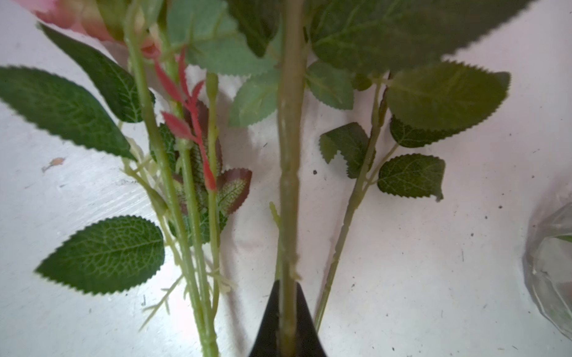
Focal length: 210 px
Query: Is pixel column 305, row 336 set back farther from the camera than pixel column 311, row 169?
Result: No.
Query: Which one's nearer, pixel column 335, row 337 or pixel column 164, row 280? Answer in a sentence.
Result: Pixel column 164, row 280 is closest.
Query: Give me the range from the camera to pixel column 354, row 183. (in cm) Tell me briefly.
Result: 13.4 cm or so.
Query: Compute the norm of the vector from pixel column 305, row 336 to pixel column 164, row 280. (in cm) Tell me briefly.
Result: roughly 8.9 cm
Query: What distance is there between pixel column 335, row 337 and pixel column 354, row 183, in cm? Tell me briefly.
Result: approx 9.8 cm
